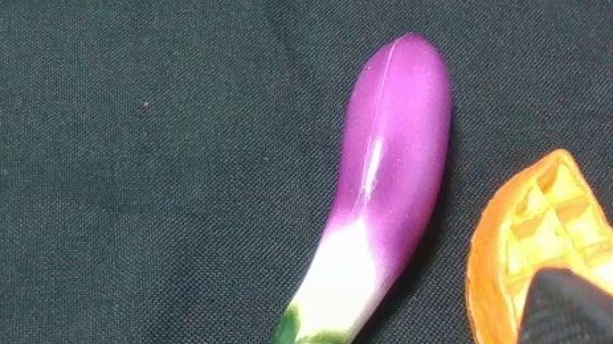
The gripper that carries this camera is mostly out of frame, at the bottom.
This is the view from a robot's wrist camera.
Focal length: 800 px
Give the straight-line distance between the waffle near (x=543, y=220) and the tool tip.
273 mm.

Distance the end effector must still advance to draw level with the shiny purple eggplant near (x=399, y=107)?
240 mm.

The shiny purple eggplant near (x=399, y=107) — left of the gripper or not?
No.

